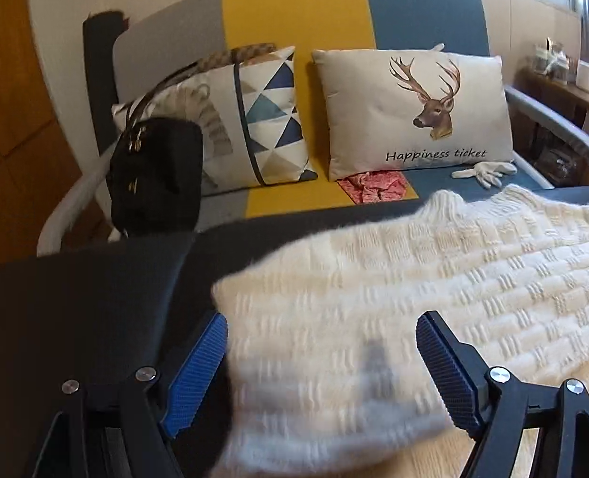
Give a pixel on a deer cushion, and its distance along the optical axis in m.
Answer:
(413, 107), 0.561 m

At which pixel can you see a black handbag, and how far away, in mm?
(153, 172), 564 mm

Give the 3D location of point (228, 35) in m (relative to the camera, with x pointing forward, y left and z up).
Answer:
(0.601, 0.181, 0.518)

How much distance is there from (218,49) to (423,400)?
31.48 inches

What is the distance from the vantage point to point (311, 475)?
10.3 cm

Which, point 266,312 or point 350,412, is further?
point 266,312

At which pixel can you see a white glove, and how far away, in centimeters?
[485,170], 59.5 centimeters

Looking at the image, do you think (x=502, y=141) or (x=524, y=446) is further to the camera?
(x=502, y=141)

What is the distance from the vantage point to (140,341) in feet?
0.71

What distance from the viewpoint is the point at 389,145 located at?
0.61 metres

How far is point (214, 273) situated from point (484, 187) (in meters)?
0.62

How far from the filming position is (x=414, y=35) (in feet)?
1.91

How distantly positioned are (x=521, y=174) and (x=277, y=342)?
785 mm

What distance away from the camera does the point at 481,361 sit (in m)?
0.07

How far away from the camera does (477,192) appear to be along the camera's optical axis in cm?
56.5

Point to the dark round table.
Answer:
[63,300]

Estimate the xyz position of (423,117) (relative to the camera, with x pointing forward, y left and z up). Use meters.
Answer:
(0.568, -0.285, 0.275)

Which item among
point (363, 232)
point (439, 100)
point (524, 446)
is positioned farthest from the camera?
point (439, 100)

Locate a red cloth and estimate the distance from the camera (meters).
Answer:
[376,186], 0.612 meters

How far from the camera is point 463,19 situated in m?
0.55

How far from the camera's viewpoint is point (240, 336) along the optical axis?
16.7 centimetres

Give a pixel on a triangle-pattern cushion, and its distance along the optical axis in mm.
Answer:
(257, 121), 597 mm

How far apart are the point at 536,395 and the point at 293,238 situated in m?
0.24
